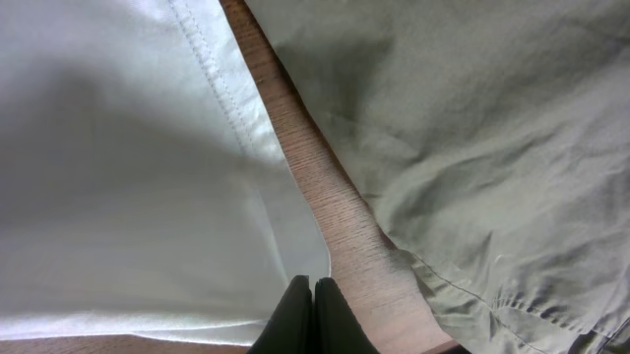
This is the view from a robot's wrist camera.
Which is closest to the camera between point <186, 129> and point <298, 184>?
point <186, 129>
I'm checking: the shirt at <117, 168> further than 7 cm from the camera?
yes
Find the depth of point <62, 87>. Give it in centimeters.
14 cm
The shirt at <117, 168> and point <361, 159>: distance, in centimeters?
12 cm
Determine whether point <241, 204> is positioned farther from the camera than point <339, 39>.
yes
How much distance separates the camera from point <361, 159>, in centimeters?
16 cm
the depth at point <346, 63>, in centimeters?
14 cm
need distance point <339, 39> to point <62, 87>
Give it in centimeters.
12 cm
